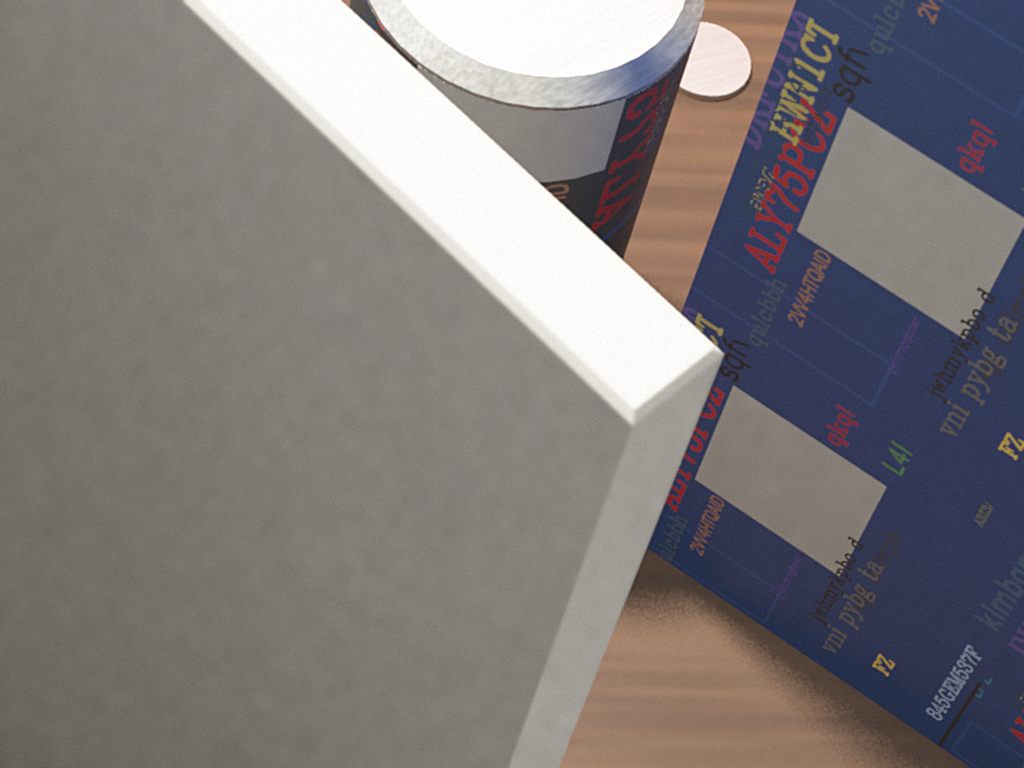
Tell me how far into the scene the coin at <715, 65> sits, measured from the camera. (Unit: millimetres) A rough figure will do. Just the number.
680
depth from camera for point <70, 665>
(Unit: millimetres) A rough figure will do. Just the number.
472
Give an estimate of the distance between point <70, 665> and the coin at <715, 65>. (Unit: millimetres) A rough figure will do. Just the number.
271
